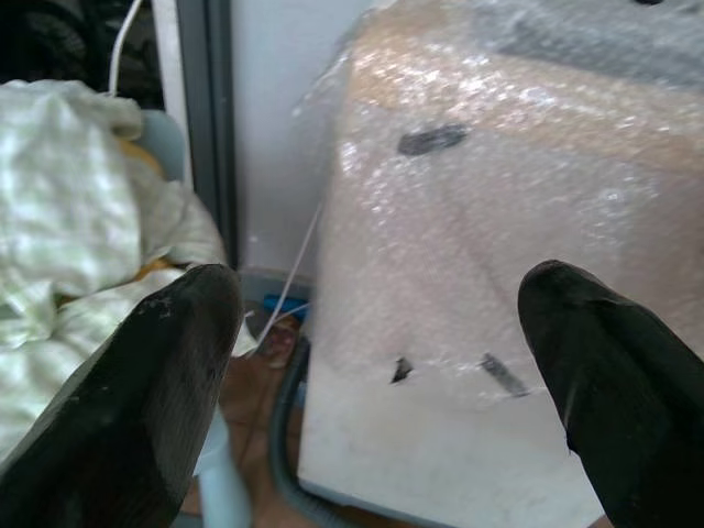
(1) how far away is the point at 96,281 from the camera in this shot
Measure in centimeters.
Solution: About 36.3 centimeters
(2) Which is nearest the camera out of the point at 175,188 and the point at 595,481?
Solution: The point at 595,481
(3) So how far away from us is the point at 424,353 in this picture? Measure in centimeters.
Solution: About 45.4 centimeters
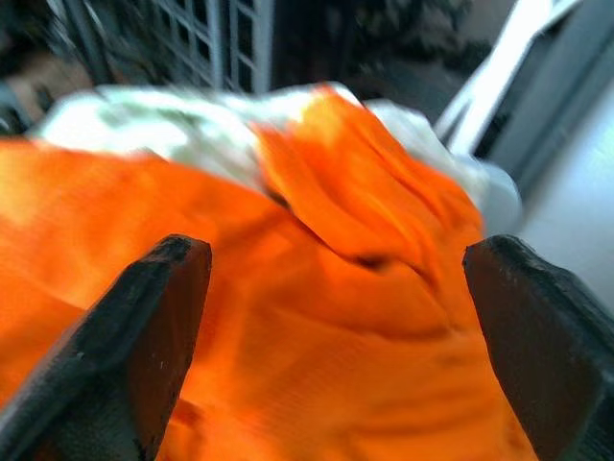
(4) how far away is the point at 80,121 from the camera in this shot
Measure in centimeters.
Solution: About 19.7 centimeters
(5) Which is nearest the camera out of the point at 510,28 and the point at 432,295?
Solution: The point at 432,295
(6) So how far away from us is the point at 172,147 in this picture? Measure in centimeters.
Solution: About 17.4 centimeters
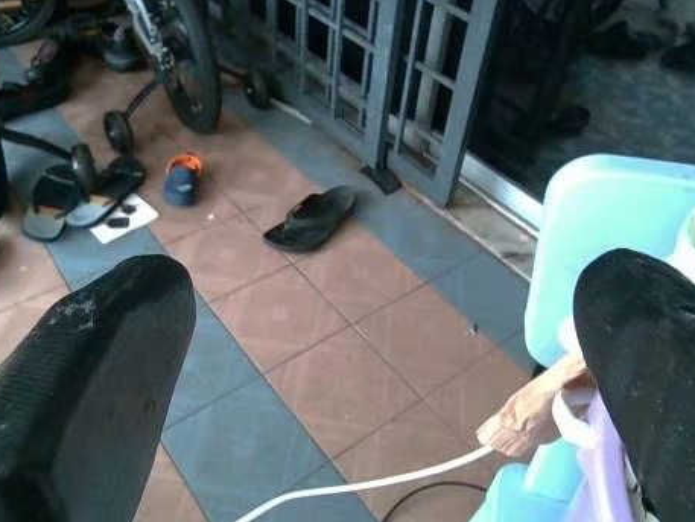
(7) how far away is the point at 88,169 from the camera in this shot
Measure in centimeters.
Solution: About 129.0 centimeters
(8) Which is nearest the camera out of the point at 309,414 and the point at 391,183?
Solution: The point at 309,414
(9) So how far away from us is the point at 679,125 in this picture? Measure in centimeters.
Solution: About 104.7 centimeters
